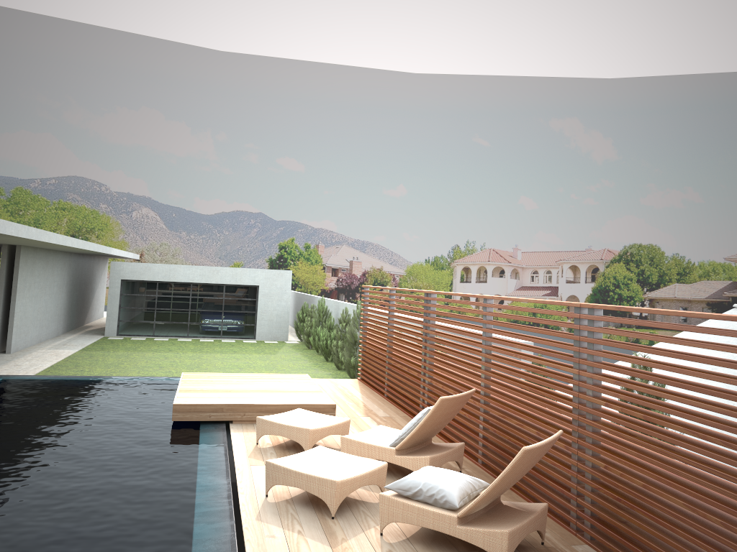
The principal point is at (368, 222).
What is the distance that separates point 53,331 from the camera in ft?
72.5

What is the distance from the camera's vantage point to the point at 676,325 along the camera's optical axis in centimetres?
389

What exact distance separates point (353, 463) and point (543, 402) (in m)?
1.70

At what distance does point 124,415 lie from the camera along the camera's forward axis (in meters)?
8.03

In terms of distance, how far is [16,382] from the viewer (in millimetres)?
9862

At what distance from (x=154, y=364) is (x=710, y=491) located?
15.2m

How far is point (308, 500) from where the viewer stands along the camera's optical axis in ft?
17.2

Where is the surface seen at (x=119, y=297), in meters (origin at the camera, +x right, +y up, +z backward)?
(-9.33, -2.80, -23.87)

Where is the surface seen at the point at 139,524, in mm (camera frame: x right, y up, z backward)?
(-1657, -2190, -4611)

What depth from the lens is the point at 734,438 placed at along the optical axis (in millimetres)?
3563

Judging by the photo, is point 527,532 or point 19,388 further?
point 19,388

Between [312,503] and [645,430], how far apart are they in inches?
105

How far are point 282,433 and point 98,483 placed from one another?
1.89 m

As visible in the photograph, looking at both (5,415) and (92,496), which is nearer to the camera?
(92,496)

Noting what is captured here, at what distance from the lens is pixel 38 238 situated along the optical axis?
1372cm

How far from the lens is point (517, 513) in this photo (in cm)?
448

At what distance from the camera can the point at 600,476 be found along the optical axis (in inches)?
178

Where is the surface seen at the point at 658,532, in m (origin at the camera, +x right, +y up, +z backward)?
(1.80, -1.92, -3.94)

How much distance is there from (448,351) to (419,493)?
10.1 feet

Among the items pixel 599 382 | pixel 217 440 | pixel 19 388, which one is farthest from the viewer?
pixel 19 388

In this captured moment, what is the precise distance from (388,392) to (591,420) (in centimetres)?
556

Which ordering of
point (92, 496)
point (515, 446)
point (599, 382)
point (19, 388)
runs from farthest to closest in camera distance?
1. point (19, 388)
2. point (515, 446)
3. point (92, 496)
4. point (599, 382)
